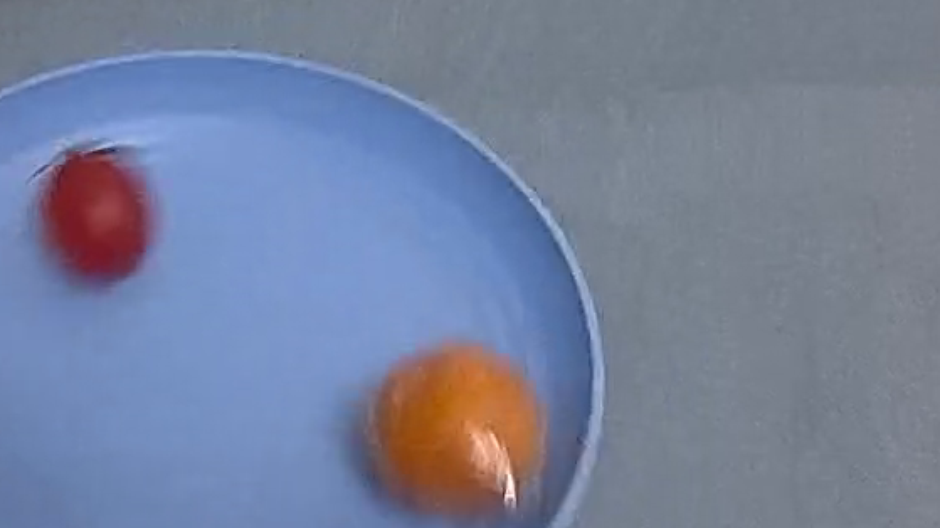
Q1. Would shoving the red tomato at pixel [95, 214] leftward bring it closer to the middle of the picture?
A1. No.

Q2. If this image were a map with north pointing up, which of the orange fruit at pixel [456, 429] or the red tomato at pixel [95, 214] would lie further north?
A2. The red tomato.

Q3. From the camera's angle, does the orange fruit at pixel [456, 429] head right if it's pushed away from the red tomato at pixel [95, 214]?
A3. Yes.

